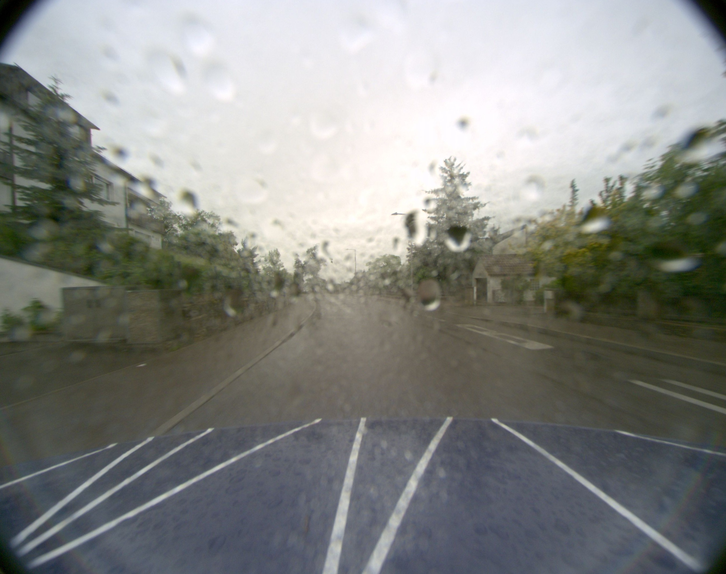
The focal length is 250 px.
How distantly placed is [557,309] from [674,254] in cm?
425

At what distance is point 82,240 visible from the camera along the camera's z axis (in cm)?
802

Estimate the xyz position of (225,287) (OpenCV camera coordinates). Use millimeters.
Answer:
(-5820, -80, 10705)

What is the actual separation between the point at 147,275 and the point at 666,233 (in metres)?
14.6

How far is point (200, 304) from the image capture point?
808 cm

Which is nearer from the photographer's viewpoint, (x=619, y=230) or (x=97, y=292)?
(x=97, y=292)

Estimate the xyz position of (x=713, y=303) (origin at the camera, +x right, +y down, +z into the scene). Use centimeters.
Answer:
(840, 32, 613)

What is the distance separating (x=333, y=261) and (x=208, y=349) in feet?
225

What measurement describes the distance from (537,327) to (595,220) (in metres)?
4.59

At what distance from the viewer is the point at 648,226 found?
6.72 meters

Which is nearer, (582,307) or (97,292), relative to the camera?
(97,292)

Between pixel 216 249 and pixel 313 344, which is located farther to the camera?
pixel 216 249

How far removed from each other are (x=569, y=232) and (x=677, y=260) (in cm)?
292

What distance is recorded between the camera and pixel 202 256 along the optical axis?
64.1 feet

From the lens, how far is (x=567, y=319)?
9.92 meters

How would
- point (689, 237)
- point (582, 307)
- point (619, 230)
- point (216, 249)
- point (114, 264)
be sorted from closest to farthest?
point (689, 237)
point (114, 264)
point (619, 230)
point (582, 307)
point (216, 249)

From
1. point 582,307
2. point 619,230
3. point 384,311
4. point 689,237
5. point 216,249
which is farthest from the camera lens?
point 216,249

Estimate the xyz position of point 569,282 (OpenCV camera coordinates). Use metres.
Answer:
(7.37, -0.26, 9.16)

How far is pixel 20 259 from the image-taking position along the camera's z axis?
20.9 feet

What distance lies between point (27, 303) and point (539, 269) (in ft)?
50.4

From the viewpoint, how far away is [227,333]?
29.6 ft

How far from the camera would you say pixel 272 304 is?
16.7 m

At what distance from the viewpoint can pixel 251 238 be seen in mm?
51903
